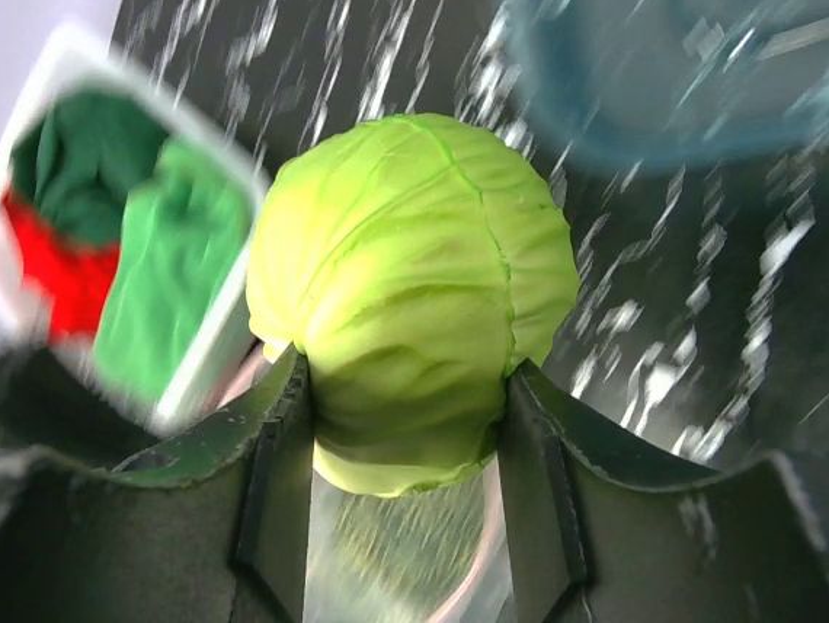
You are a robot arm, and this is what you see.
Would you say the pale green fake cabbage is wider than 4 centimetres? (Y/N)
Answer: Y
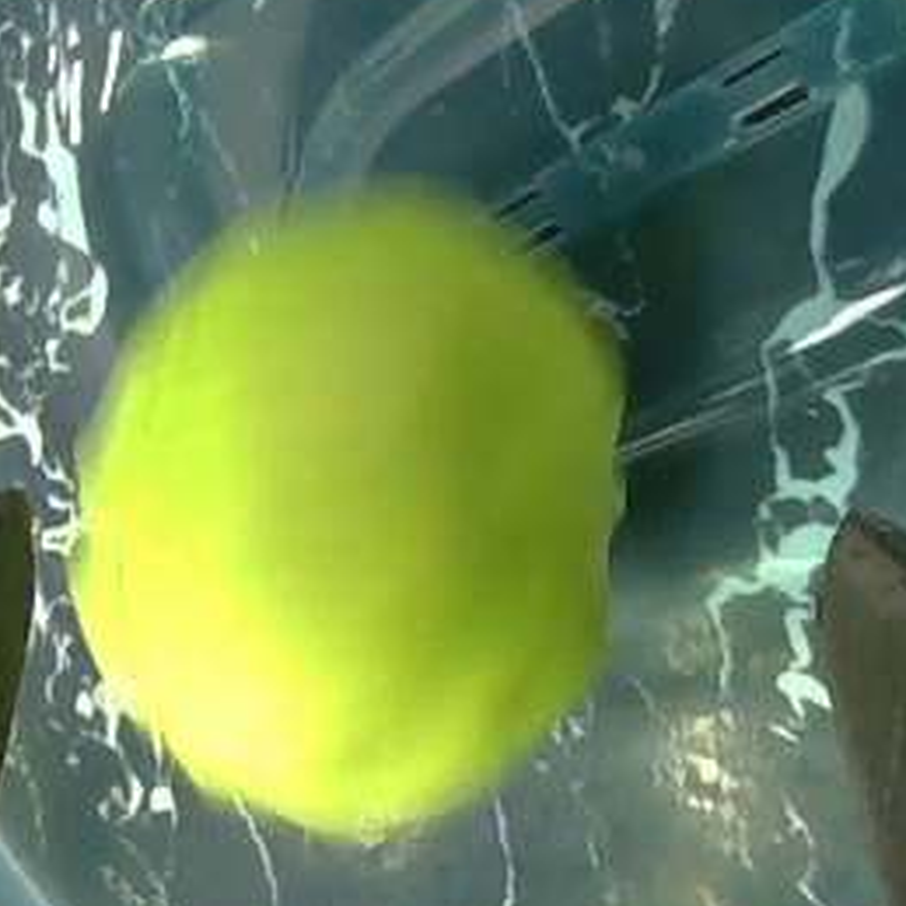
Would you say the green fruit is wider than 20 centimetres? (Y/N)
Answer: N
